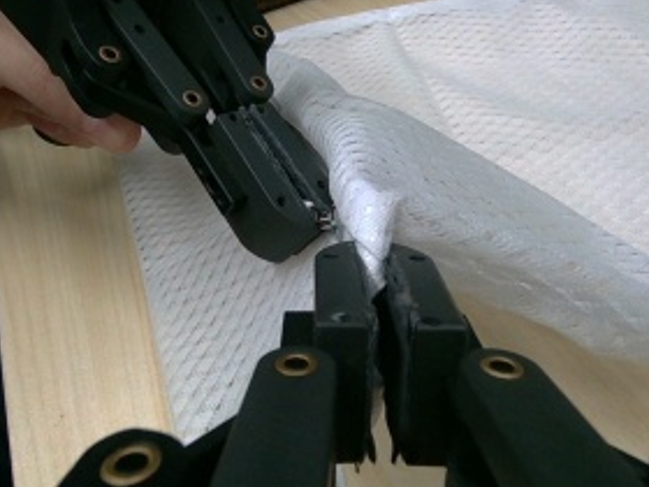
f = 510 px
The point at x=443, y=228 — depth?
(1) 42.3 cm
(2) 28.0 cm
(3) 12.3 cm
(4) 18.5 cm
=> 3
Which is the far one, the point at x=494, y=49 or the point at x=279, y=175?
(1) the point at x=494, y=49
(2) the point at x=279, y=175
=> 1
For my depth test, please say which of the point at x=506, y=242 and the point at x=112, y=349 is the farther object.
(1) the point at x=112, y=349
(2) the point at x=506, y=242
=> 1
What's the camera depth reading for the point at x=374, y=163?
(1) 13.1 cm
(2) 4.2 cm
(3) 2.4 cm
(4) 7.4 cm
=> 1
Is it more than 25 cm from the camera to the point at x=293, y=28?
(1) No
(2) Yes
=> 2
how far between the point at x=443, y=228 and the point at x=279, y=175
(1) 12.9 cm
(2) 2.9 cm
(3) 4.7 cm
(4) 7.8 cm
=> 3
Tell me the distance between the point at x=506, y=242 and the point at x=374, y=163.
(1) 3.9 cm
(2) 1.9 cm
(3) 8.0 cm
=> 1
